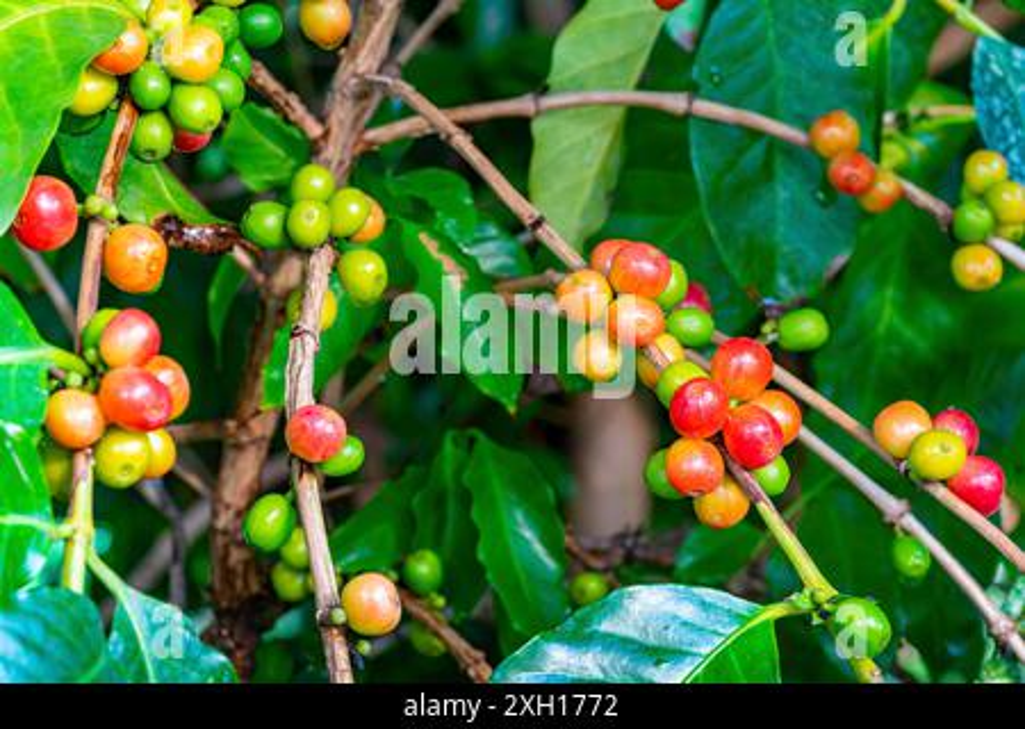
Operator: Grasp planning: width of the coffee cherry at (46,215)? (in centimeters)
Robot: Close to 1.5 cm.
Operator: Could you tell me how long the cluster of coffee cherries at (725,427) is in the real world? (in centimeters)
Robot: I'd say 4.0 cm.
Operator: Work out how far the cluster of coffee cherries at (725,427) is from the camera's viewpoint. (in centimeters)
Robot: Roughly 47.3 cm.
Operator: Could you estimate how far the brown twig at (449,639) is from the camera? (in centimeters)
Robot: It's 56.0 cm away.
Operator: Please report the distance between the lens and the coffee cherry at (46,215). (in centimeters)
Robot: Its depth is about 46.1 cm.
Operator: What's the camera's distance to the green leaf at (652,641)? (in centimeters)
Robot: The camera is 46.2 cm from the green leaf at (652,641).
